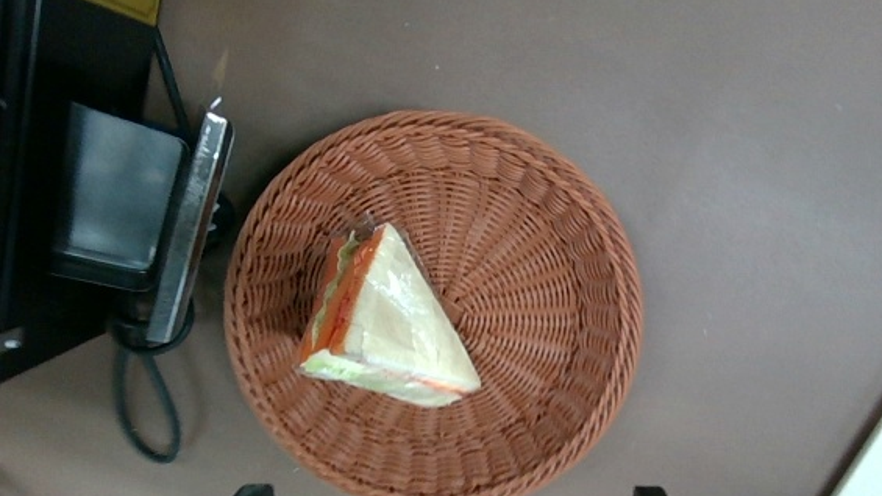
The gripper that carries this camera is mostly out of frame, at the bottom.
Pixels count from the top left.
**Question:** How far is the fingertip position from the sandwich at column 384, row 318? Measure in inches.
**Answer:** 9.0 in

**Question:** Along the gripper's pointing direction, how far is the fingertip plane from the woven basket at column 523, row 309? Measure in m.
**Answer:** 0.300 m

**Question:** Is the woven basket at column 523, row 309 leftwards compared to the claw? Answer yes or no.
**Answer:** no

